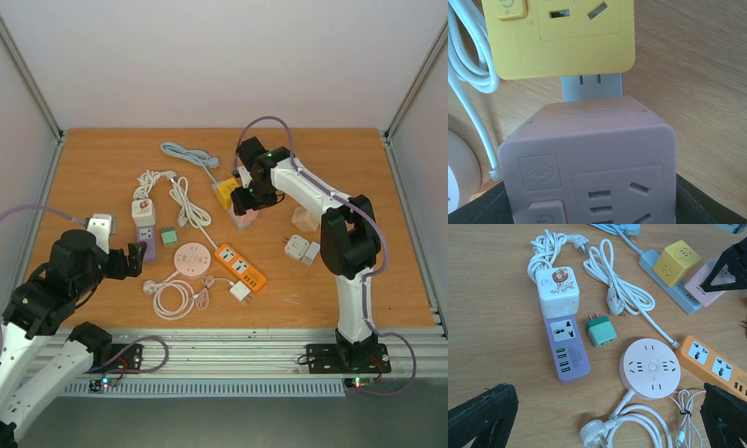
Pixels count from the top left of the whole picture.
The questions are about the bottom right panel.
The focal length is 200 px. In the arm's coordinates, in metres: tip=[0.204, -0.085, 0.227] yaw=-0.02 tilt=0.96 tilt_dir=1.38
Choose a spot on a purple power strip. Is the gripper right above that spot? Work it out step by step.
Purple power strip: pixel (567, 350)
Going straight down, the gripper lands at: (573, 418)
Offset right in the picture ≈ -0.020 m
Offset up in the picture ≈ 0.094 m
Picture right, in the arm's axes = (cos(yaw), sin(yaw)) = (cos(-0.02), sin(-0.02)) = (1.000, -0.020)
Picture up, in the arm's axes = (-sin(yaw), cos(yaw)) = (0.020, 1.000)
Move = offset right × picture right + offset up × picture up = -0.020 × (1.000, -0.020) + 0.094 × (0.020, 1.000) = (-0.018, 0.094) m
Goal = tip + move = (0.204, -0.085) + (-0.018, 0.094) = (0.186, 0.009) m
Length of the move = √((-0.018)² + 0.094²) = 0.096 m
Lined up (within 0.02 m)? 0.096 ≥ 0.02, so no
